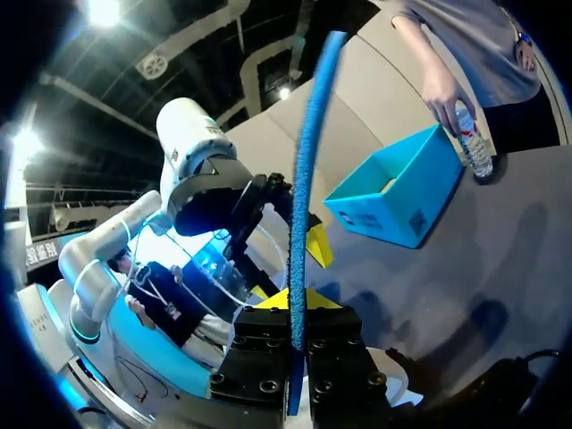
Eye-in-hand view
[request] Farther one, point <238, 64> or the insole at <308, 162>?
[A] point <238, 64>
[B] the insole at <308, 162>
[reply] A
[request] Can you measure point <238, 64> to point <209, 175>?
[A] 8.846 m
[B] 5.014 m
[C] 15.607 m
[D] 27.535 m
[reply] B
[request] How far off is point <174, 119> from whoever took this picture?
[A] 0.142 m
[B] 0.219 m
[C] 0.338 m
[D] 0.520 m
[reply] B
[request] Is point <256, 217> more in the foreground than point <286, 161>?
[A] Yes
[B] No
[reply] A
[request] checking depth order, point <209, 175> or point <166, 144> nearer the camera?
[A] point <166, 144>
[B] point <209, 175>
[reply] B
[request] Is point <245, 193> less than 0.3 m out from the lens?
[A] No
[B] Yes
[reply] B
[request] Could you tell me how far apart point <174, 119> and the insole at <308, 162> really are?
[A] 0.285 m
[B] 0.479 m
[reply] A
